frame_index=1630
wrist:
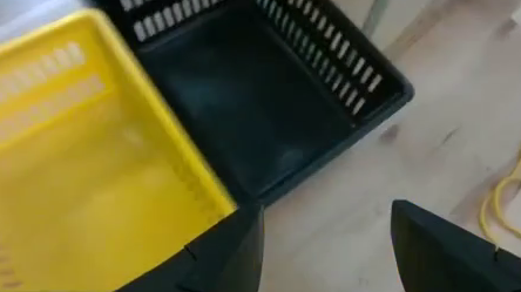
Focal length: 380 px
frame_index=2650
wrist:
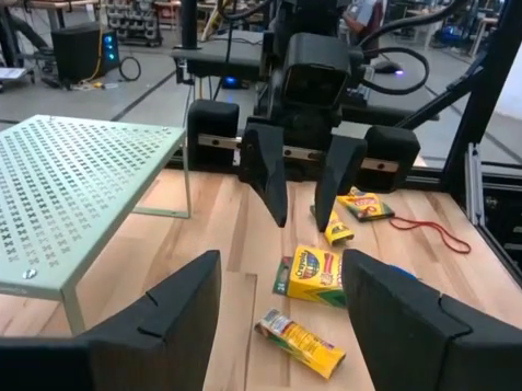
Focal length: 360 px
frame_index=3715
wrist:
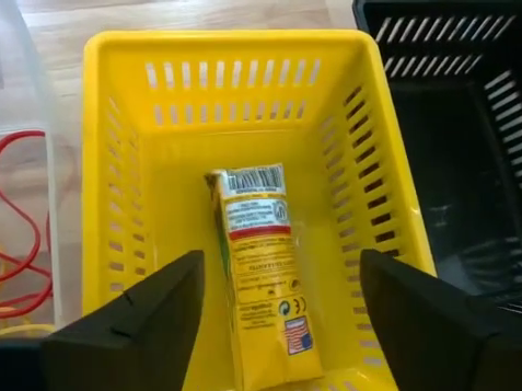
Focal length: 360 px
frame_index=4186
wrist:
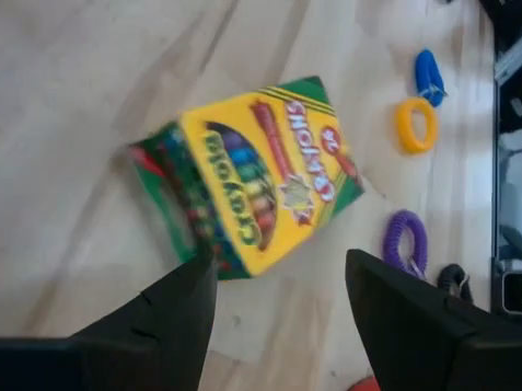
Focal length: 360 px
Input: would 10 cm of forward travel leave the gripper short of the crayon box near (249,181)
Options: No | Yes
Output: No
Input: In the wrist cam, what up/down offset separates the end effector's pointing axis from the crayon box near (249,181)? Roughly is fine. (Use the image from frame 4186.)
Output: Up by 1 cm
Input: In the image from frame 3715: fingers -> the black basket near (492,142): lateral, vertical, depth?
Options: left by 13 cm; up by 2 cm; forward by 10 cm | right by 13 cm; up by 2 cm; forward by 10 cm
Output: right by 13 cm; up by 2 cm; forward by 10 cm
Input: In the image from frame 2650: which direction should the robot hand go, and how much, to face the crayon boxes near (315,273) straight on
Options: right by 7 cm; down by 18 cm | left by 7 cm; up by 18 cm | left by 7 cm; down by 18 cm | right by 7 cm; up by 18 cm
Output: right by 7 cm; down by 18 cm
